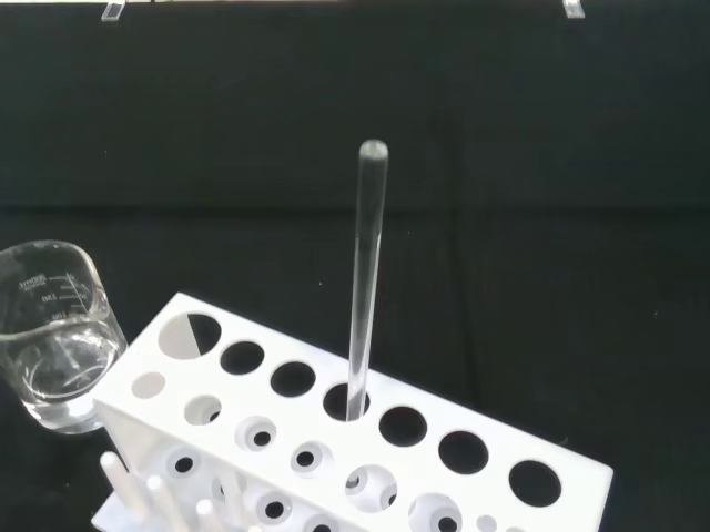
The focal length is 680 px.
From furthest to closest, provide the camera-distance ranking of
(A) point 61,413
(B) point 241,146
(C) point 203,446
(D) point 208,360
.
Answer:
1. (B) point 241,146
2. (A) point 61,413
3. (D) point 208,360
4. (C) point 203,446

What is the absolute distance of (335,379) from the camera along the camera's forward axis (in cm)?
32.1

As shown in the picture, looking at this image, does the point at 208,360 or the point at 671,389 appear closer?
the point at 208,360

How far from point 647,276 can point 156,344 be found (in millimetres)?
339

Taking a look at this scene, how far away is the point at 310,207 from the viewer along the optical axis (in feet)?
1.749

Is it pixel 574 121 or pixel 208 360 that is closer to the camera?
pixel 208 360

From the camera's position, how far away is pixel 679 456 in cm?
39.0

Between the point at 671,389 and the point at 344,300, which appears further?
the point at 344,300

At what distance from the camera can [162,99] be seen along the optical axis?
2.078 ft

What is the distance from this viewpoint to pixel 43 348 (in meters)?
0.346

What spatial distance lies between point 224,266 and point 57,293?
0.123 metres

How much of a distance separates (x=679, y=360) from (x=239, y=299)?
0.955 ft

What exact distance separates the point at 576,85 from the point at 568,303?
0.272m

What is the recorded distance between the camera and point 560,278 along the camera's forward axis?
0.481 meters

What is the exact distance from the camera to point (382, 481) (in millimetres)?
371

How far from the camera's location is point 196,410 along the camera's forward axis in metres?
0.316

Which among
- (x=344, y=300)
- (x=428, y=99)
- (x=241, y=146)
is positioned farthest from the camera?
(x=428, y=99)

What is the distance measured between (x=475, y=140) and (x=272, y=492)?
1.159 feet

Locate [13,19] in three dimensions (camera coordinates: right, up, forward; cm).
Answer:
(-37.2, 26.8, 73.7)

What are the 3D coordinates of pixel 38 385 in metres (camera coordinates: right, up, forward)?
(-0.172, -0.064, 0.367)

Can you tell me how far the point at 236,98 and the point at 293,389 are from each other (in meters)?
0.385

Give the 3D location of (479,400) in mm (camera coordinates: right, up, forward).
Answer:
(74, -82, 415)

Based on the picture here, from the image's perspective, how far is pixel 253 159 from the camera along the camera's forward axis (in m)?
0.574
